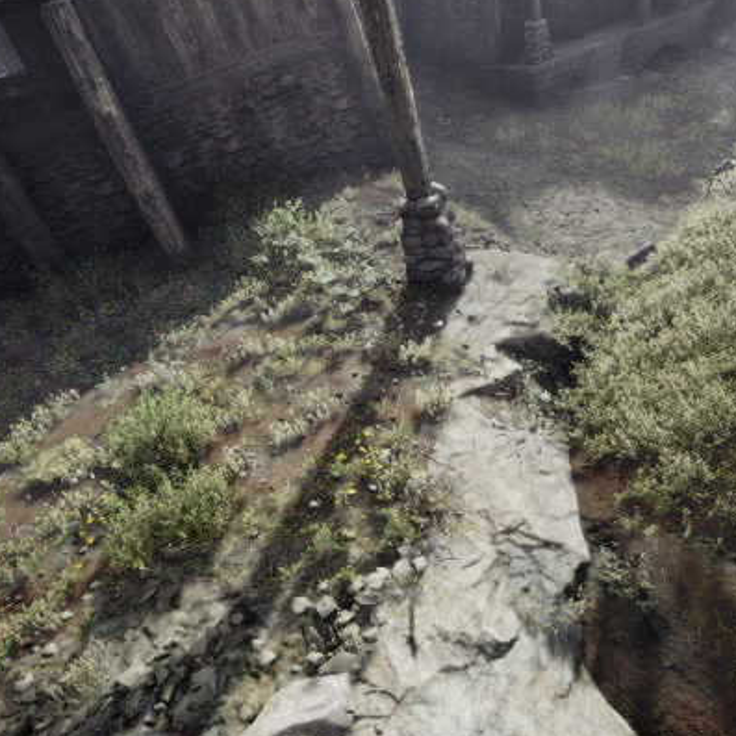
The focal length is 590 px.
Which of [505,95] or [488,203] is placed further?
[505,95]

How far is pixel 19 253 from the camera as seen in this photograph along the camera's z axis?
11589 mm

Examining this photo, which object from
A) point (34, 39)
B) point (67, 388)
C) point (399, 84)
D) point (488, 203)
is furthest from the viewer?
point (488, 203)

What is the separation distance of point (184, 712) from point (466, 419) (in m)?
3.29

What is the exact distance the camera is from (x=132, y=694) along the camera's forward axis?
14.8ft

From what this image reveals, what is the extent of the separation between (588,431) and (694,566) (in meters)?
1.77

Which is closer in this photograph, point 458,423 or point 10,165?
point 458,423

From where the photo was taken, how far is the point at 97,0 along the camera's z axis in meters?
10.4

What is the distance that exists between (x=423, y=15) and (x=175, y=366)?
63.8ft

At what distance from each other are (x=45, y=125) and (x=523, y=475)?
10.2m

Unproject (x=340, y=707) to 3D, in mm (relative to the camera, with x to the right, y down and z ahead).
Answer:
(-146, 2213, 4041)

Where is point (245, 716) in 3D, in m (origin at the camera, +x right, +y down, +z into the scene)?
(-0.77, 2.29, 4.17)

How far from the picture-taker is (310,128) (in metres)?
12.6

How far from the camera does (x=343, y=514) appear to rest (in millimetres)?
5299

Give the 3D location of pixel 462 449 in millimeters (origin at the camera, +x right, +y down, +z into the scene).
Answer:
(929, 767, 5585)

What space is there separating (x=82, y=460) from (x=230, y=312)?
288 centimetres

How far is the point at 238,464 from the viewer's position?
6029mm

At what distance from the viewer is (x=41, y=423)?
25.0ft

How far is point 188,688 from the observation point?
4.44 m

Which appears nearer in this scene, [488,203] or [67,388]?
[67,388]

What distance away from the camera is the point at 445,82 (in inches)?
815

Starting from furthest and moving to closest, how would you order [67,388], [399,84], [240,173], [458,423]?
[240,173]
[67,388]
[399,84]
[458,423]

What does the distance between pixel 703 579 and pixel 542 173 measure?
13.2m
